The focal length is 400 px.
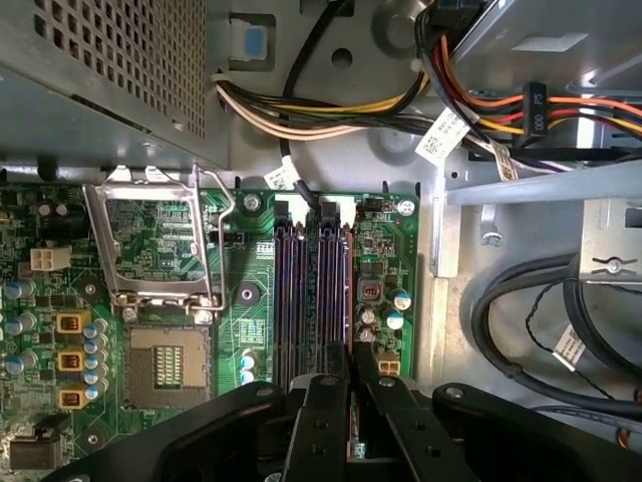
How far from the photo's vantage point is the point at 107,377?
0.625 feet

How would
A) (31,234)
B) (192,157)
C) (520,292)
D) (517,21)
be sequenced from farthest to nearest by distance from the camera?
1. (520,292)
2. (31,234)
3. (192,157)
4. (517,21)

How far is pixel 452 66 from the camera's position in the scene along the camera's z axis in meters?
0.147

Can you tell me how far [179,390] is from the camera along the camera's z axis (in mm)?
191

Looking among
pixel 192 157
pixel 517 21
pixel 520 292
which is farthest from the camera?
pixel 520 292

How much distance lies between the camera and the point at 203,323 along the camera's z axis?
0.618 ft

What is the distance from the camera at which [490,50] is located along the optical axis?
0.435 feet

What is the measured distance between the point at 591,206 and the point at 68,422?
0.819ft

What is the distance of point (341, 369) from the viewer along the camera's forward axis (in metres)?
0.138

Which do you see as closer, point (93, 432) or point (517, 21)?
point (517, 21)

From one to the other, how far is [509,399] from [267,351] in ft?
0.425

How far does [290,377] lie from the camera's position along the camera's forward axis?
0.187m

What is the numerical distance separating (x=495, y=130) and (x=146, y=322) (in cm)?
17.6

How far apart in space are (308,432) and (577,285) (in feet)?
0.484

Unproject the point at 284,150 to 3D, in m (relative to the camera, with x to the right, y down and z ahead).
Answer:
(-0.017, -0.044, 0.183)

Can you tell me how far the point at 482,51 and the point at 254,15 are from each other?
110mm

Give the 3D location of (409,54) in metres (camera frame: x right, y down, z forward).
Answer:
(0.042, -0.092, 0.190)

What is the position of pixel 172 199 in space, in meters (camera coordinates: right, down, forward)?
(-0.061, -0.019, 0.162)

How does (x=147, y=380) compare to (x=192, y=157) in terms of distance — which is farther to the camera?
(x=147, y=380)

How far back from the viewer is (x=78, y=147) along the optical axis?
0.127m

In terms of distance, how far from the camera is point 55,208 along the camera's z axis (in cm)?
17.9

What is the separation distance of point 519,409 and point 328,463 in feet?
0.173

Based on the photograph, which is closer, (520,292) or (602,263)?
(602,263)
